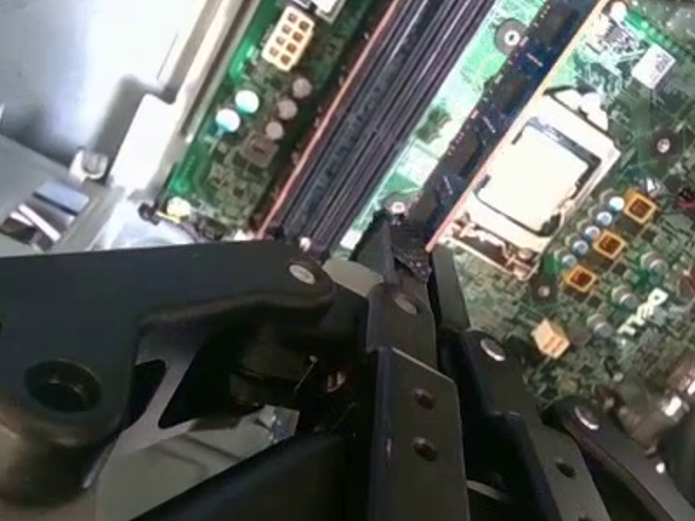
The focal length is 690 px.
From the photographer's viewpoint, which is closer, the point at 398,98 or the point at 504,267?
the point at 398,98

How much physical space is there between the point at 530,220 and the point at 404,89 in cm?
7.3

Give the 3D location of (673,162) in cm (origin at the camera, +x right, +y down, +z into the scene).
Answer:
(12.9, -3.9, 26.8)

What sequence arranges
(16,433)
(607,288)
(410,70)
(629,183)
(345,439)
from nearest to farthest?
(16,433), (345,439), (410,70), (629,183), (607,288)

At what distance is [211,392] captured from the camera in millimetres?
104

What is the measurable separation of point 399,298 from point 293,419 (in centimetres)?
2.8

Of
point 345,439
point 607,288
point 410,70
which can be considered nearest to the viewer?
point 345,439

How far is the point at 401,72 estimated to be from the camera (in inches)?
9.63

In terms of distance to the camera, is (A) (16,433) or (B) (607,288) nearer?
(A) (16,433)

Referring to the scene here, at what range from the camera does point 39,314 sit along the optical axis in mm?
77

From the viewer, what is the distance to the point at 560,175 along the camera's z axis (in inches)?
10.36

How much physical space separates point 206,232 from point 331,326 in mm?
176

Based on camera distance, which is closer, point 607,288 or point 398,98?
point 398,98

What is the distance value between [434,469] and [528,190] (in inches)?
8.00

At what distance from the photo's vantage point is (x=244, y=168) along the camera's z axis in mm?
266

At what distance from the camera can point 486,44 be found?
247mm

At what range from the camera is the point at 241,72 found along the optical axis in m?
0.249

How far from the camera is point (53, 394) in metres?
0.071

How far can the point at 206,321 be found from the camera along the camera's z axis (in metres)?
0.094

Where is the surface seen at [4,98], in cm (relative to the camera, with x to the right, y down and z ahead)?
(-13.0, -6.1, 26.9)

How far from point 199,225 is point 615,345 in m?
0.190

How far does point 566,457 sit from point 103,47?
0.762 feet

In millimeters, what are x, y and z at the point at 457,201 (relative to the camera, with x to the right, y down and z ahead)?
(26, -14, 162)
